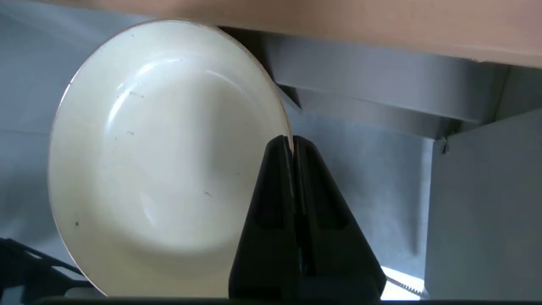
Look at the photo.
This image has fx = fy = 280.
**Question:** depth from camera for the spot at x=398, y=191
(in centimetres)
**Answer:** around 86.2 centimetres

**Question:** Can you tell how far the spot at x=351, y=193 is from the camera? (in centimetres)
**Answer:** around 91.6 centimetres

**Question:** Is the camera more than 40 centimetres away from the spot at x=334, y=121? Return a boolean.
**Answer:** true

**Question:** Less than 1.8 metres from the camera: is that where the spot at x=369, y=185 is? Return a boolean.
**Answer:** true

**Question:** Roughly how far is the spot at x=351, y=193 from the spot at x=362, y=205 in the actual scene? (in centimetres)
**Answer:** around 5.0 centimetres

